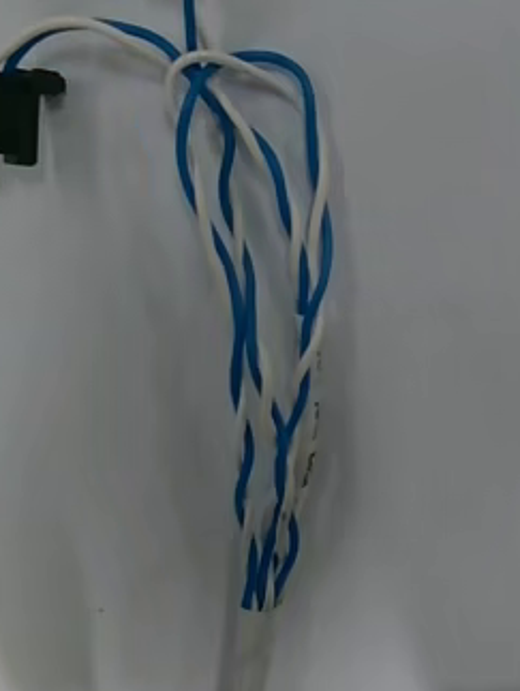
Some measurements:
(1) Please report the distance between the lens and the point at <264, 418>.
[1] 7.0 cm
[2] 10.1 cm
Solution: 2
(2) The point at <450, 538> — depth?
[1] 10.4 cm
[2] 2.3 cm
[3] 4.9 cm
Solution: 1
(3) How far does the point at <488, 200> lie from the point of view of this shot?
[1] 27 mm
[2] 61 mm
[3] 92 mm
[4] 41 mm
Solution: 3
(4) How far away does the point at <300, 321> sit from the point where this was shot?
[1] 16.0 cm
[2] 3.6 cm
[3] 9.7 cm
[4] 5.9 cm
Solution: 3
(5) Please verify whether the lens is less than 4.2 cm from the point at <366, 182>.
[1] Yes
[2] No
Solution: 2
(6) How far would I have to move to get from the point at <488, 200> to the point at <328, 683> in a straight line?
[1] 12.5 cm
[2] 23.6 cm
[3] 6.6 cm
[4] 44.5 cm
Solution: 3
